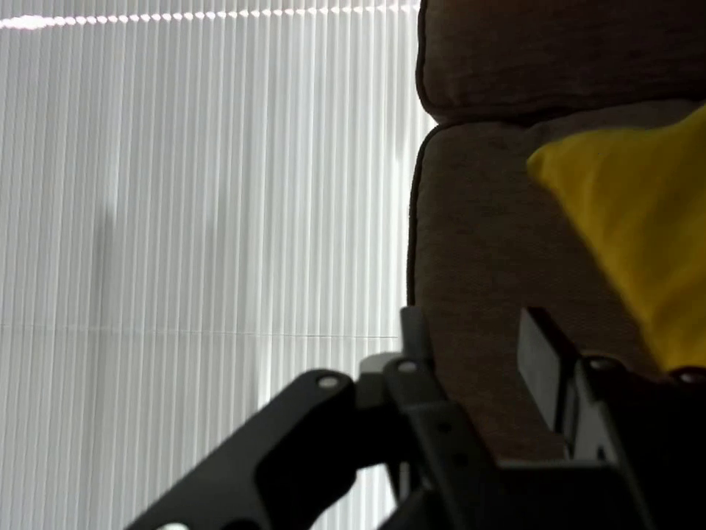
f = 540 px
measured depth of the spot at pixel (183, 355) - 36.1 inches.
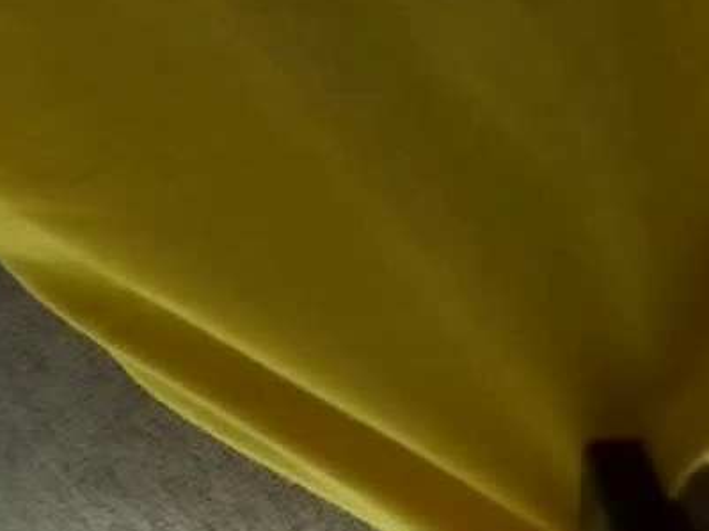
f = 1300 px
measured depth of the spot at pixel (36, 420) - 22.0 inches.
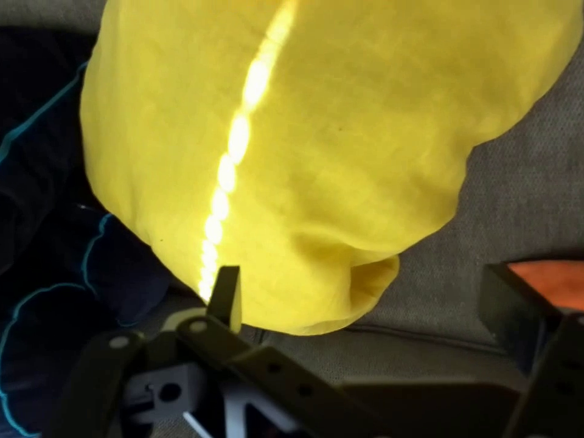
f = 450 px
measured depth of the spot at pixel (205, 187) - 10.5 inches.
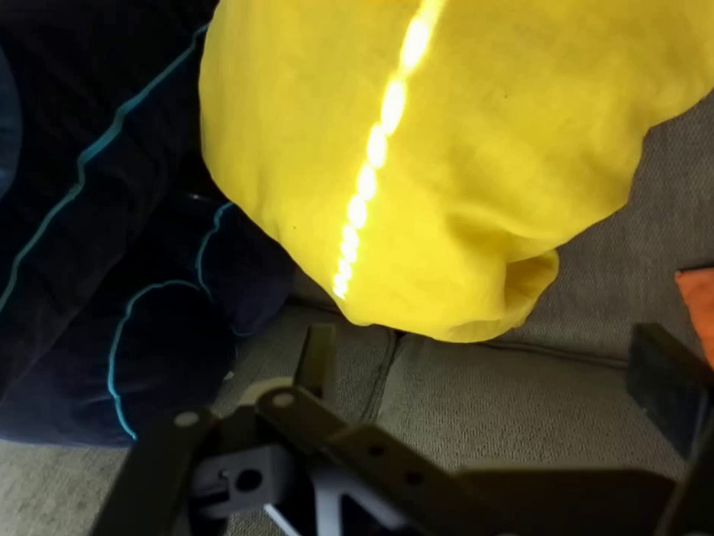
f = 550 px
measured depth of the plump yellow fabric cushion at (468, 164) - 10.4 inches.
